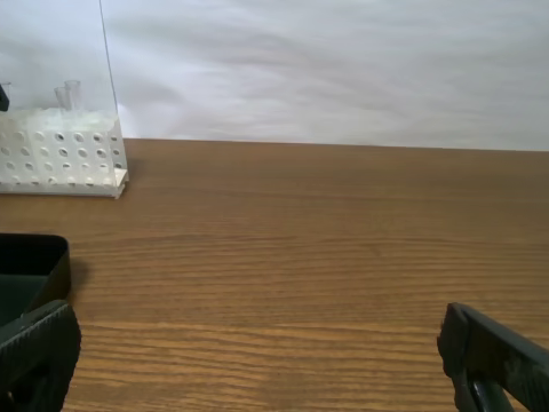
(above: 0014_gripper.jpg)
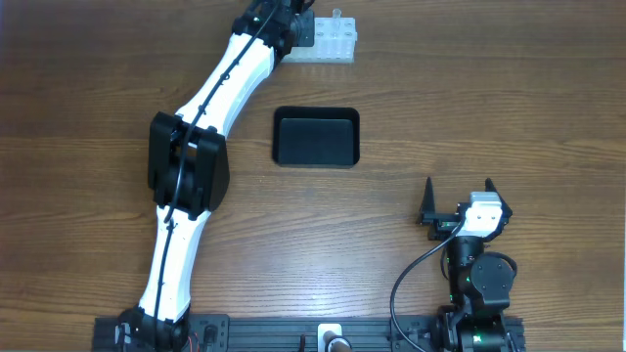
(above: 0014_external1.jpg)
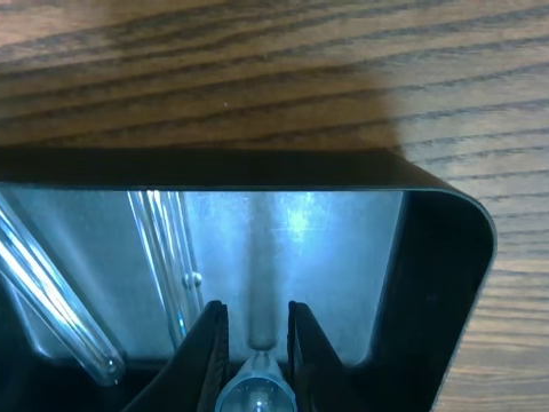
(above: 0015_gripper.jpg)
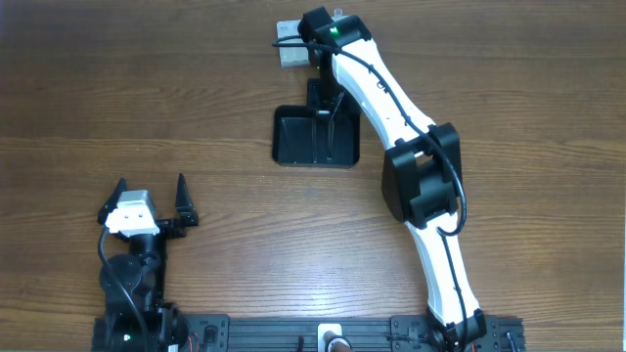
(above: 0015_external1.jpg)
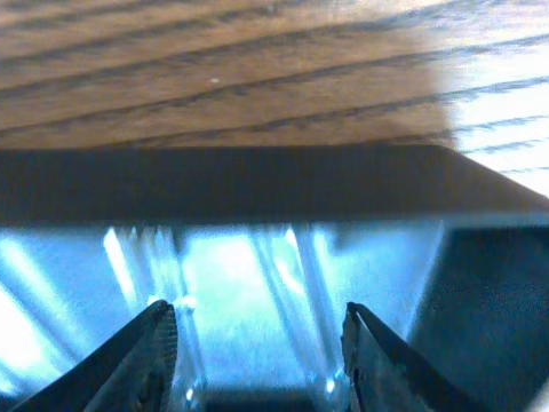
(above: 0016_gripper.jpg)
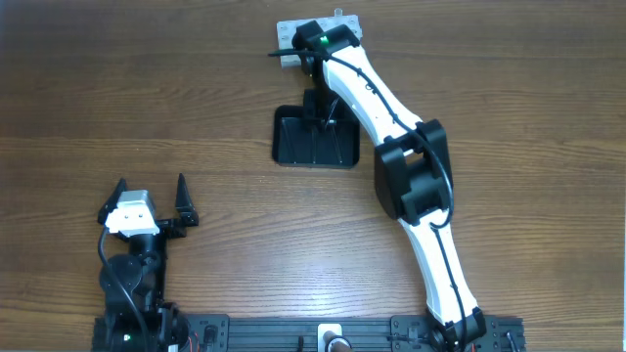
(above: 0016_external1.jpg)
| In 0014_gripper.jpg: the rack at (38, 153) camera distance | 16.5 in |
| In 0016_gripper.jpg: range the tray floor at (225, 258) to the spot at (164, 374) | 1.6 in |
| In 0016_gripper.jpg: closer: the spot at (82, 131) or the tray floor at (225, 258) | the spot at (82, 131) |
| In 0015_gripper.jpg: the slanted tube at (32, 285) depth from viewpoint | 5.7 in |
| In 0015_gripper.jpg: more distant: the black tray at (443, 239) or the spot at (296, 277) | the spot at (296, 277) |
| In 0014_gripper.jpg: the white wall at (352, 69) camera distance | 22.7 in |
